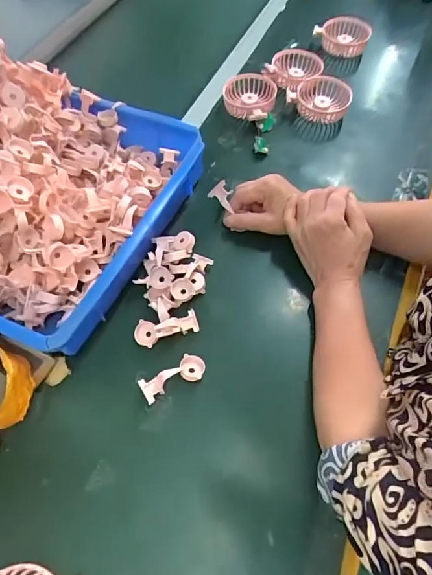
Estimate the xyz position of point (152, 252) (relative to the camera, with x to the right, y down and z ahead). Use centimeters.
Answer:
(-8.4, -4.5, 53.4)

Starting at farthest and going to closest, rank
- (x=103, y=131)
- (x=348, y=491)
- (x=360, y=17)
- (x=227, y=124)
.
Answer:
(x=360, y=17), (x=227, y=124), (x=103, y=131), (x=348, y=491)

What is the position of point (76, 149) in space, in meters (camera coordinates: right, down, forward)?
(-0.199, -0.197, 0.583)

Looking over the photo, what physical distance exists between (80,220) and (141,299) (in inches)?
4.80

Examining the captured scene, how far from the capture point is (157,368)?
477 millimetres

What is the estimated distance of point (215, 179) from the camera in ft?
2.04

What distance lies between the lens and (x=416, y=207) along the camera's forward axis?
51.3 centimetres

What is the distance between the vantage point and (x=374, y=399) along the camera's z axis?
0.40 meters

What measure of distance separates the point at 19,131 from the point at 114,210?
156 millimetres

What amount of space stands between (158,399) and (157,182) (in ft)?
0.98

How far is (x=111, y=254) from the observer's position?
1.658 feet

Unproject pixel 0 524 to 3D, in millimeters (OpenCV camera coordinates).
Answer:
(-212, 234, 401)

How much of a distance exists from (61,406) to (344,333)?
319mm

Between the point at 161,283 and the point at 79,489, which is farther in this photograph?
the point at 161,283

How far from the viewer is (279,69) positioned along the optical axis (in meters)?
0.72

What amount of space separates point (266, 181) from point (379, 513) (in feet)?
1.32

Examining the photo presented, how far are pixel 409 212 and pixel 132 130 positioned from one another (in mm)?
410

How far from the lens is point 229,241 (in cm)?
56.1

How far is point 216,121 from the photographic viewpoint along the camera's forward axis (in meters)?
0.68

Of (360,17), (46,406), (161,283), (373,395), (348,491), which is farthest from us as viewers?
(360,17)

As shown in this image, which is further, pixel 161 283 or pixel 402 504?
pixel 161 283

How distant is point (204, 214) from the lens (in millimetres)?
576

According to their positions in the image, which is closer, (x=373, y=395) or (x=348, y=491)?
(x=348, y=491)
